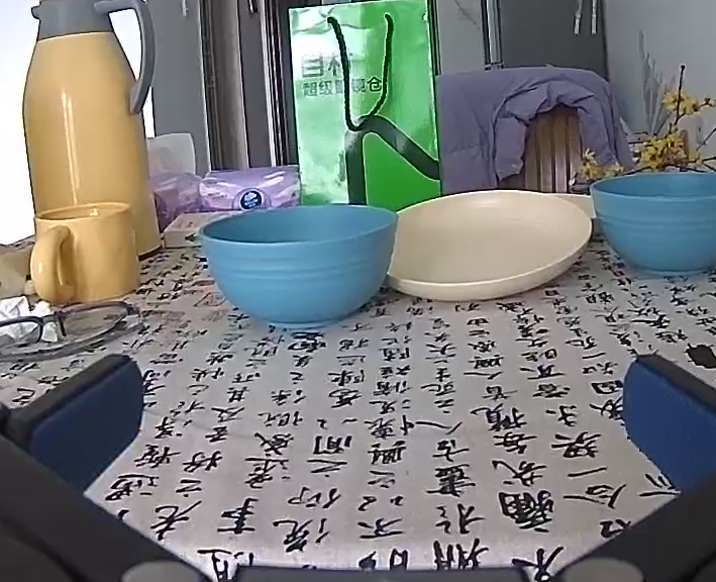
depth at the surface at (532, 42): 3271 mm
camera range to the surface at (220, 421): 398 mm
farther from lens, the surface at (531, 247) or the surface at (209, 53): The surface at (209, 53)
